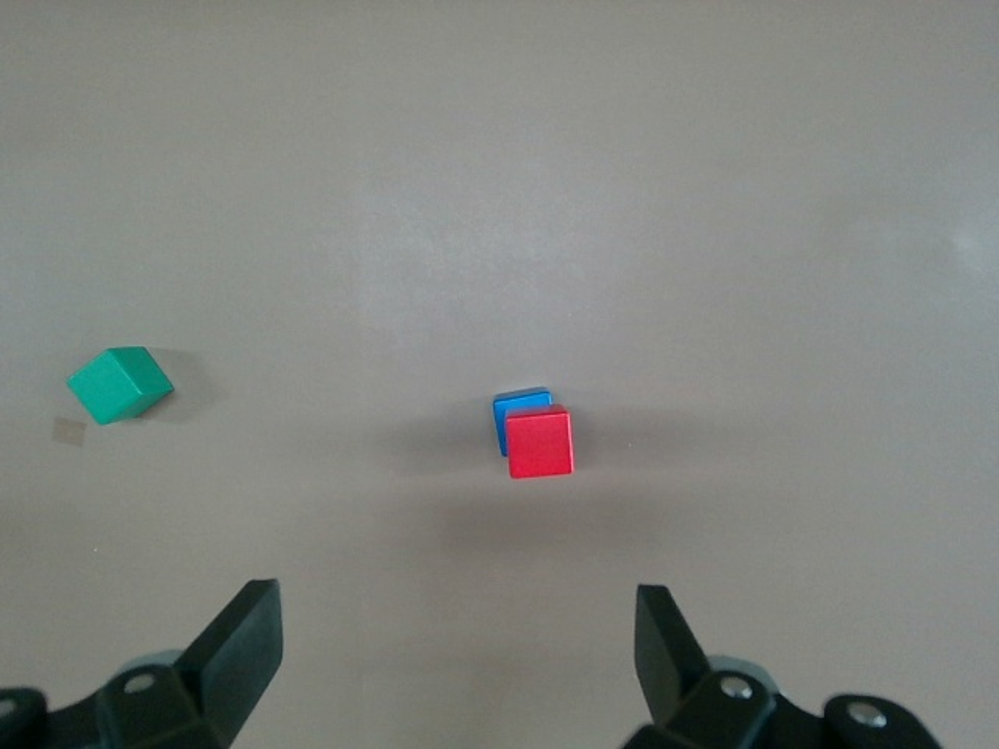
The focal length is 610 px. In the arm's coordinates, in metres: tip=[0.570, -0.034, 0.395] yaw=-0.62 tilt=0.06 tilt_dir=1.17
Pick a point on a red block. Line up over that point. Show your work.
Red block: pixel (539, 433)
Where the gripper would land: (493, 417)
Gap right in the image ≈ 0.037 m
Gap up in the image ≈ 0.000 m
Image right, in the arm's axes = (cos(yaw), sin(yaw)) = (cos(-0.62), sin(-0.62)) = (0.814, -0.581)
Image up, in the arm's axes = (-sin(yaw), cos(yaw)) = (0.581, 0.814)
Move = gap right * image right + gap up * image up = 0.037 * (0.814, -0.581) + 0.000 * (0.581, 0.814) = (0.030, -0.021) m
New position = tip + move = (0.570, -0.034) + (0.030, -0.021) = (0.600, -0.055) m
Distance to move = sqrt(0.030^2 + (-0.021)^2) = 0.037 m
Already lined up (within 0.02 m)? 0.037 >= 0.02, so no
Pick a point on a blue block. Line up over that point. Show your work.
Blue block: pixel (536, 397)
Where the gripper would land: (493, 417)
Gap right in the image ≈ 0.038 m
Gap up in the image ≈ 0.023 m
Image right, in the arm's axes = (cos(yaw), sin(yaw)) = (cos(-0.62), sin(-0.62)) = (0.814, -0.581)
Image up, in the arm's axes = (-sin(yaw), cos(yaw)) = (0.581, 0.814)
Move = gap right * image right + gap up * image up = 0.038 * (0.814, -0.581) + 0.023 * (0.581, 0.814) = (0.044, -0.003) m
New position = tip + move = (0.570, -0.034) + (0.044, -0.003) = (0.614, -0.037) m
Distance to move = sqrt(0.044^2 + (-0.003)^2) = 0.044 m
Already lined up (within 0.02 m)? 0.044 >= 0.02, so no
